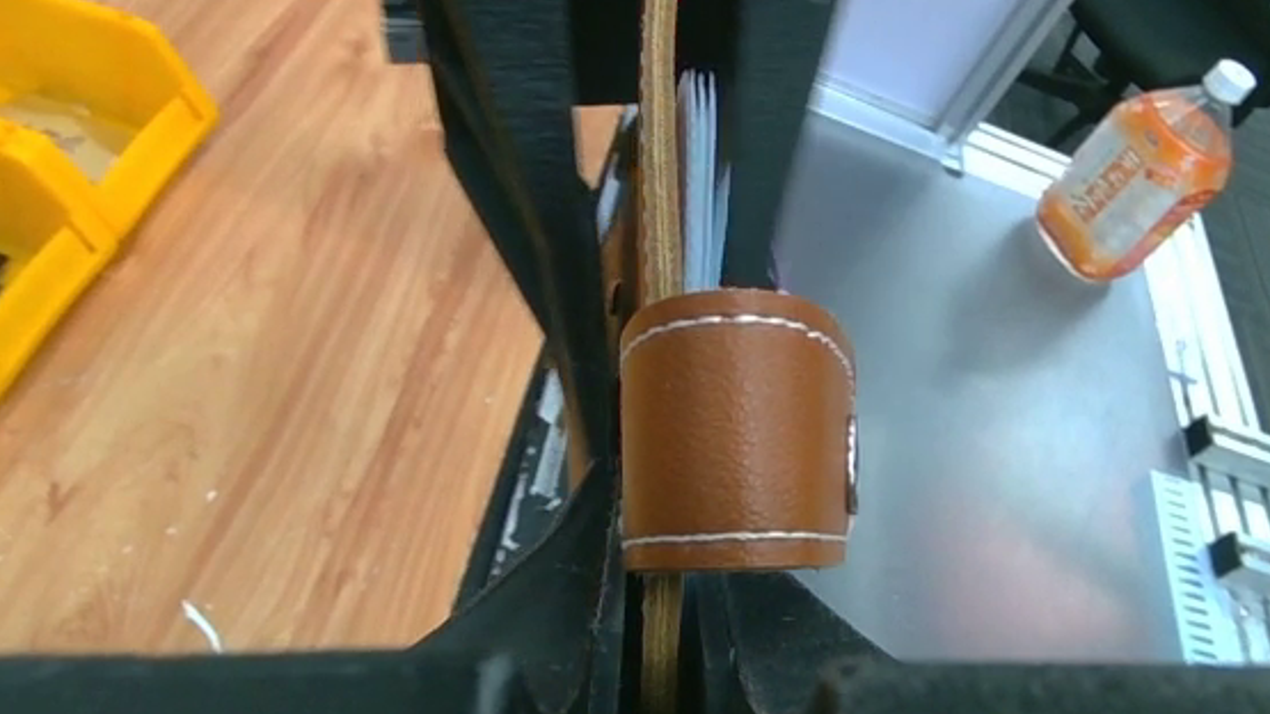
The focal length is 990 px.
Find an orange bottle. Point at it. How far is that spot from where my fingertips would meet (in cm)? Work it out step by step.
Where the fingertips would meet: pixel (667, 483), depth ≈ 14.9 cm
Orange bottle: pixel (1149, 168), depth ≈ 78.0 cm
Forward = object depth − fingertip depth = 78.0 − 14.9 = 63.1 cm
Right of the fingertips ≈ 38.0 cm
Down from the fingertips ≈ -17.1 cm
Straight-line distance = √(forward² + right² + down²) = √(63.1² + 38.0² + (-17.1)²) = 75.6 cm
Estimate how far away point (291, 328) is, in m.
0.585
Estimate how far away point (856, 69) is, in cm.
90.8
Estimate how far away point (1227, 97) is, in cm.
75.1
